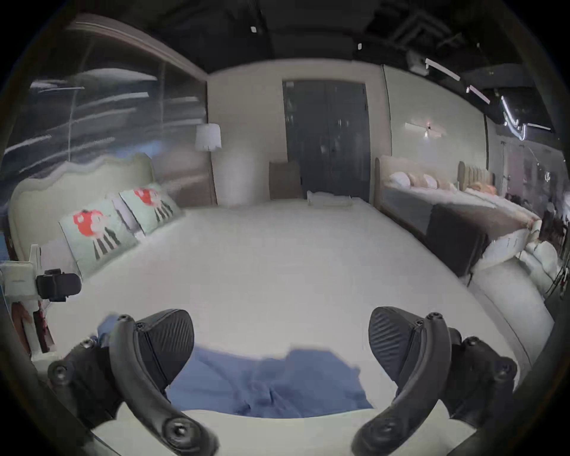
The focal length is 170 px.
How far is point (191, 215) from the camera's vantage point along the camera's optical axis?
1.184 meters

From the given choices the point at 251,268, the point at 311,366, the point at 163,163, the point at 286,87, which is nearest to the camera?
the point at 311,366

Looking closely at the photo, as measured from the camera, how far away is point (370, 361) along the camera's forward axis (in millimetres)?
211

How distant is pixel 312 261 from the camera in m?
0.535

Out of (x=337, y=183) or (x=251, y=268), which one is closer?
(x=251, y=268)

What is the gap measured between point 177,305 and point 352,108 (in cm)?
326.7

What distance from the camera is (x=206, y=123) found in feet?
7.981

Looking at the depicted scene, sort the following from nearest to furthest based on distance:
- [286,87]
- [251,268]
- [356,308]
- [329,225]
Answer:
[356,308] < [251,268] < [329,225] < [286,87]

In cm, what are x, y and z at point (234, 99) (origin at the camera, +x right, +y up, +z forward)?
(-87.0, 224.0, 228.4)

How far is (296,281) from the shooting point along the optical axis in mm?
446

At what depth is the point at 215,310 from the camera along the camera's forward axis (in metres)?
0.353

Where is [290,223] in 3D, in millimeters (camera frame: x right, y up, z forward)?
(27, 29, 868)

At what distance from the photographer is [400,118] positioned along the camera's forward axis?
7.072ft

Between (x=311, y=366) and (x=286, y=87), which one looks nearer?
(x=311, y=366)

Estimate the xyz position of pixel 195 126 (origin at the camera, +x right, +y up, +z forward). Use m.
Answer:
(-1.434, 1.651, 2.147)

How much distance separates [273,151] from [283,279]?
2.598m

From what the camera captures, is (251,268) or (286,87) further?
(286,87)

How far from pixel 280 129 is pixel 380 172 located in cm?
179.6

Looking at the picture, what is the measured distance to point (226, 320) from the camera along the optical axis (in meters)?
0.325

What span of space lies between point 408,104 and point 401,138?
786mm

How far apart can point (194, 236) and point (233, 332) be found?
2.109 feet

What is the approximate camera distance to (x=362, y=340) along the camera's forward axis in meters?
0.256

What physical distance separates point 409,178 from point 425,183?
1.044 ft
